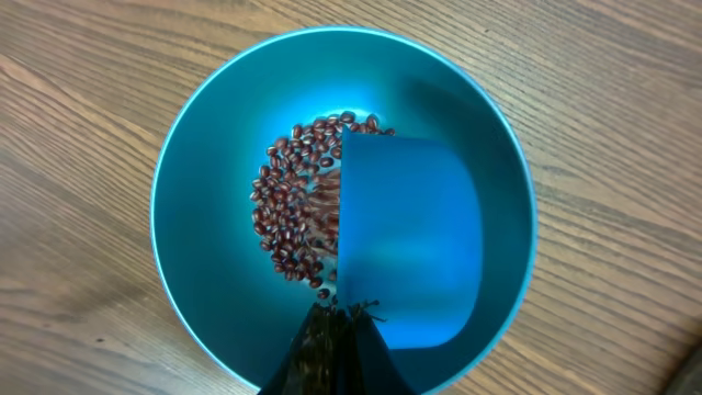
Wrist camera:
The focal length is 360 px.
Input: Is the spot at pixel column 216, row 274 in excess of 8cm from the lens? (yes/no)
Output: yes
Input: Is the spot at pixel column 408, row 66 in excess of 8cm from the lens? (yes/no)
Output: yes
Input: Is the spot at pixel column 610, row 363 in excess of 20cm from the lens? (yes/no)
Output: yes
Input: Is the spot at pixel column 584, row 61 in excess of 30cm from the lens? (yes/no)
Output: no
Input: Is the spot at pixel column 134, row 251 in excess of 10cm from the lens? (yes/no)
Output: yes
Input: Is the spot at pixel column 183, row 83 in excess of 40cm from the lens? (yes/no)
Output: no
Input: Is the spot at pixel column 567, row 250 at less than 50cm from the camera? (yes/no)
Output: yes
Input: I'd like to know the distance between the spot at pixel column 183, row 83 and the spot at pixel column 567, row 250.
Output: roughly 29.4cm
